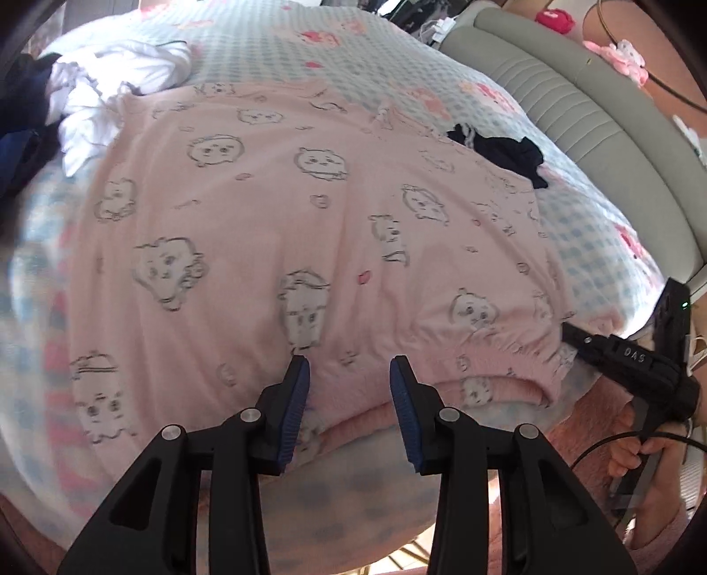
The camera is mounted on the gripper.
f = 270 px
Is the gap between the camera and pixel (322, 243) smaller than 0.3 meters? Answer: Yes.
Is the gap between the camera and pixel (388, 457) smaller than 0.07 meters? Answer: No.
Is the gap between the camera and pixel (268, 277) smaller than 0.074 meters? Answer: No.
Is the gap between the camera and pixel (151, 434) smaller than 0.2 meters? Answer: Yes.
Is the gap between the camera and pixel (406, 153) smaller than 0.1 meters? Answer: No.
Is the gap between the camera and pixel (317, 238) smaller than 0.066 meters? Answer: No.
